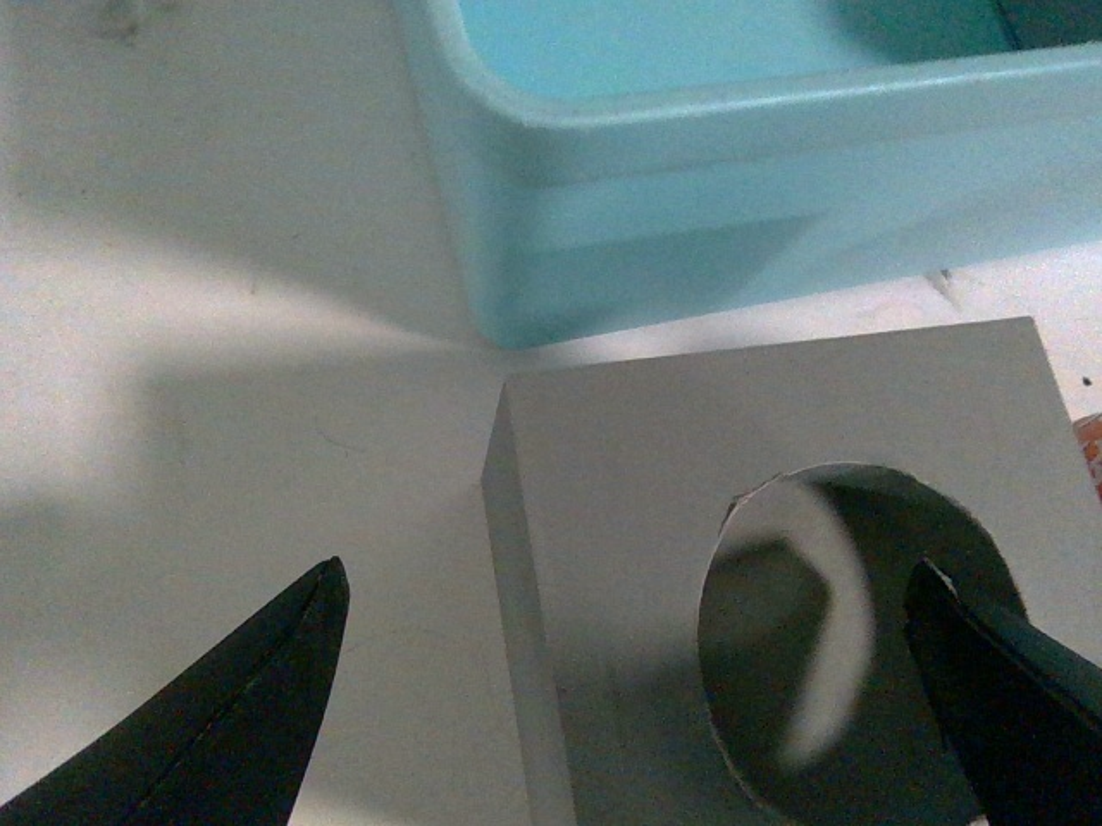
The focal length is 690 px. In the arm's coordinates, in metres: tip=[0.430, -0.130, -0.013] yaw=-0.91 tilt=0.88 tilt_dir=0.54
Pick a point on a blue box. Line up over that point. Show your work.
Blue box: pixel (687, 190)
Spot straight below the gripper: (610, 567)
Offset right in the image ≈ 0.010 m
Offset up in the image ≈ 0.059 m
Image right, in the arm's axes = (cos(yaw), sin(yaw)) = (cos(-0.91), sin(-0.91)) = (0.614, -0.790)
Image up, in the arm's axes = (-sin(yaw), cos(yaw)) = (0.790, 0.614)
Move = offset right · image right + offset up · image up = 0.010 · (0.614, -0.790) + 0.059 · (0.790, 0.614) = (0.053, 0.028) m
Target = tip + move = (0.430, -0.130) + (0.053, 0.028) = (0.483, -0.102) m
Length of the move = √(0.053² + 0.028²) = 0.060 m
Lined up before moving (within 0.02 m)? 0.060 ≥ 0.02, so no
